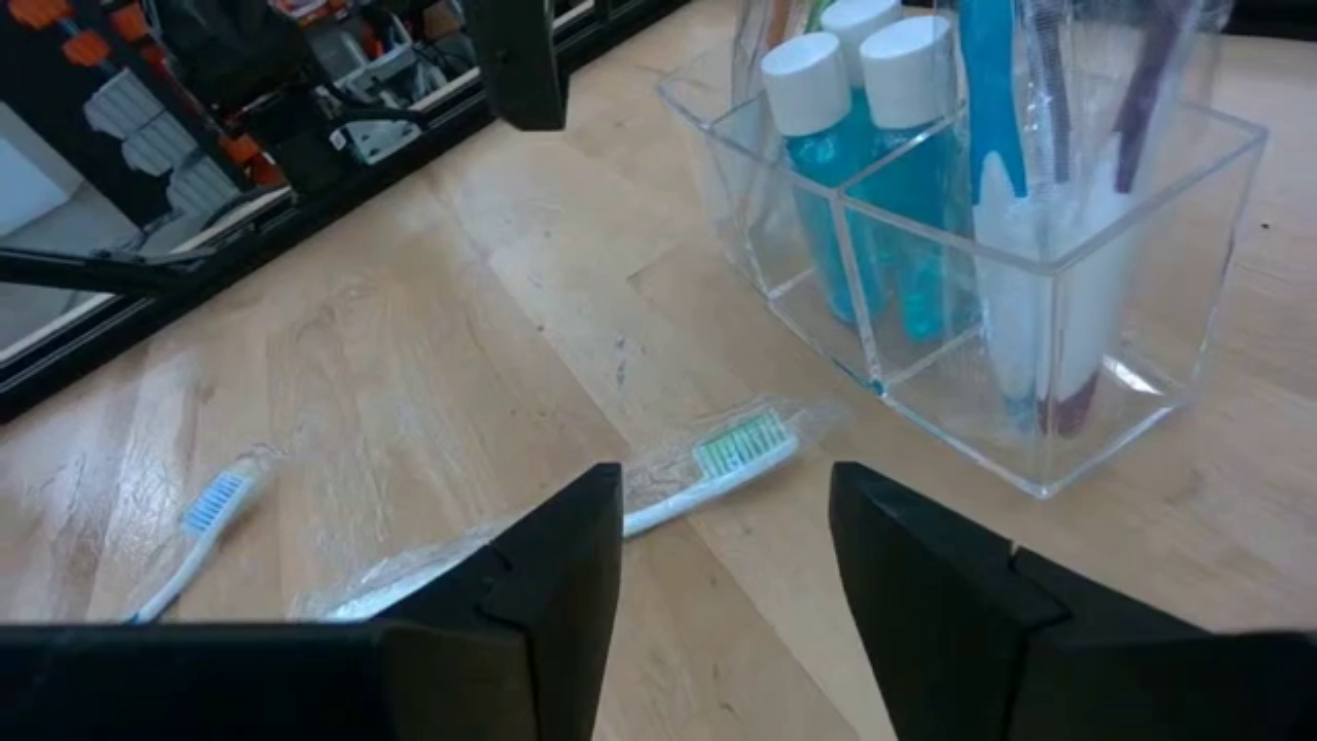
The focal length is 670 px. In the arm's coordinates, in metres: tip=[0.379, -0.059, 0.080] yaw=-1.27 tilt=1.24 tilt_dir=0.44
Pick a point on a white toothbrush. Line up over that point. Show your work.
White toothbrush: at (756, 443)
Going straight down, the gripper lands at: (839, 690)
Error right in the image ~ -0.009 m
Error up in the image ~ 0.074 m
Image right, in the arm's axes = (cos(yaw), sin(yaw)) = (cos(-1.27), sin(-1.27)) = (0.296, -0.955)
Image up, in the arm's axes = (-sin(yaw), cos(yaw)) = (0.955, 0.296)
Move = error right * image right + error up * image up = -0.009 * (0.296, -0.955) + 0.074 * (0.955, 0.296) = (0.068, 0.030) m
Target = tip + move = (0.379, -0.059) + (0.068, 0.030) = (0.447, -0.029) m
Length of the move = sqrt(0.068**2 + 0.030**2) = 0.074 m
Lined up to begin with (within 0.02 m)? 0.074 >= 0.02, so no
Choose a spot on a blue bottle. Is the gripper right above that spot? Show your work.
Blue bottle: at (803, 68)
Going straight down, the gripper lands at: (839, 690)
Error right in the image ~ 0.038 m, after correcting for the viewing angle (in raw pixels, the point is left of the landing spot)
Error up in the image ~ 0.119 m
Image right, in the arm's axes = (cos(yaw), sin(yaw)) = (cos(-1.27), sin(-1.27)) = (0.296, -0.955)
Image up, in the arm's axes = (-sin(yaw), cos(yaw)) = (0.955, 0.296)
Move = error right * image right + error up * image up = 0.038 * (0.296, -0.955) + 0.119 * (0.955, 0.296) = (0.125, -0.001) m
Target = tip + move = (0.379, -0.059) + (0.125, -0.001) = (0.504, -0.060) m
Length of the move = sqrt(0.125**2 + (-0.001)**2) = 0.125 m
Lined up (within 0.02 m)? 0.125 >= 0.02, so no
